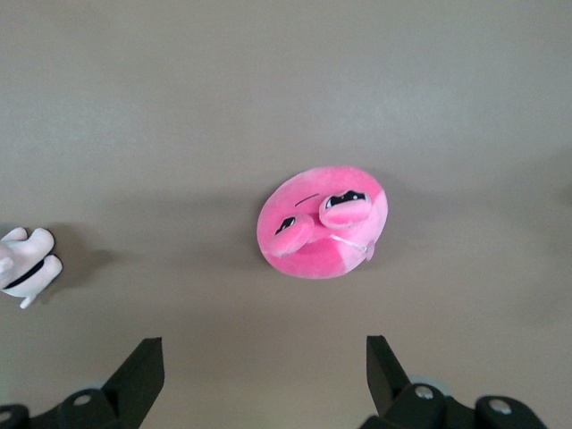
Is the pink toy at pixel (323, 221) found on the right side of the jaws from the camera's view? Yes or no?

Yes

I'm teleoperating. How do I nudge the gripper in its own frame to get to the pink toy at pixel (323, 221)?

0.052 m right, 0.028 m up, 0.226 m forward

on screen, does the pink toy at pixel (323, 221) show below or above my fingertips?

Above

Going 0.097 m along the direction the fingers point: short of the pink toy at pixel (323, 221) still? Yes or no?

Yes

